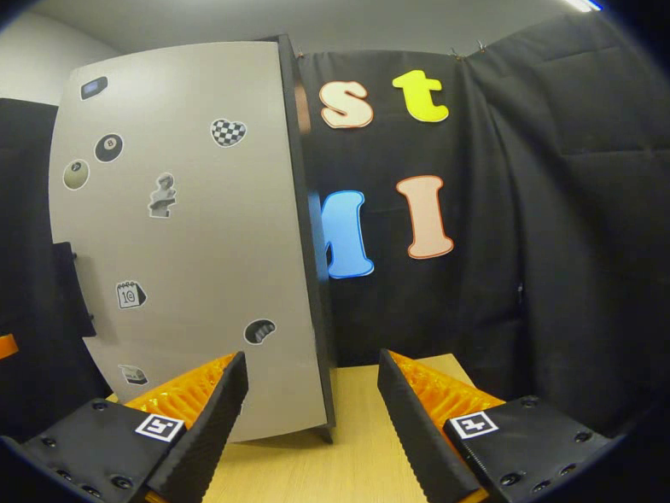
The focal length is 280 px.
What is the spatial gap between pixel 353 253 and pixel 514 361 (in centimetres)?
77.7

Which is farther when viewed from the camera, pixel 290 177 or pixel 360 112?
pixel 360 112

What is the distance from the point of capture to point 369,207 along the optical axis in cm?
88.4

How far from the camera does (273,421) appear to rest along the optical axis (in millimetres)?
371

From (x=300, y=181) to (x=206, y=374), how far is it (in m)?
0.28

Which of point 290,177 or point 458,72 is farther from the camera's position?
point 458,72

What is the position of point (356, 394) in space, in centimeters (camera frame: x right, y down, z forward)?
(7.2, 47.5, 69.6)

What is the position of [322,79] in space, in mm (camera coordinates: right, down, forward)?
(-32, -731, 838)

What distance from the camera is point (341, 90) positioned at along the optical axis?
33.43 inches

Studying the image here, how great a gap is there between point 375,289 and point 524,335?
1.911 ft

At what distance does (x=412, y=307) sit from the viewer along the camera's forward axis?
2.994 feet

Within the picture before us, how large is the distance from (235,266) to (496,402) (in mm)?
306

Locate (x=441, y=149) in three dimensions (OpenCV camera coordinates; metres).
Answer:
(0.402, -0.422, 0.889)

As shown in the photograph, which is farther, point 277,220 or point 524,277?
point 524,277

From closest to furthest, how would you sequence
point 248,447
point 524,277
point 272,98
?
1. point 272,98
2. point 248,447
3. point 524,277

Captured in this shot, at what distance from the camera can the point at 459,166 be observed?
889mm

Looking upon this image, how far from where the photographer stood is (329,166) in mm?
858

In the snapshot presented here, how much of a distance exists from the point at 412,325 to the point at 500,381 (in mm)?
478

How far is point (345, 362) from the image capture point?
2.982 feet

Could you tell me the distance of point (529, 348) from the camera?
0.71 m

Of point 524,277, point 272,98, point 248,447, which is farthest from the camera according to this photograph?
point 524,277

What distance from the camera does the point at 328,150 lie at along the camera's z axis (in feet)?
2.80

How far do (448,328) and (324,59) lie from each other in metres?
1.28
